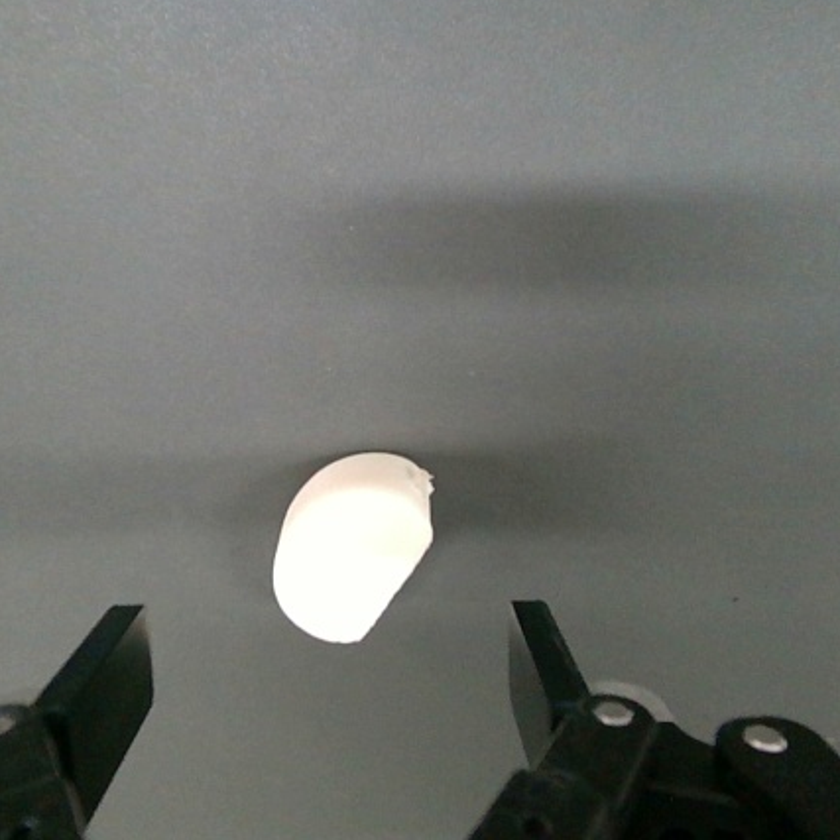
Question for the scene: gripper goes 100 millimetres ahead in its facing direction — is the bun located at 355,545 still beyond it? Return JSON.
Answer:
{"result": false}
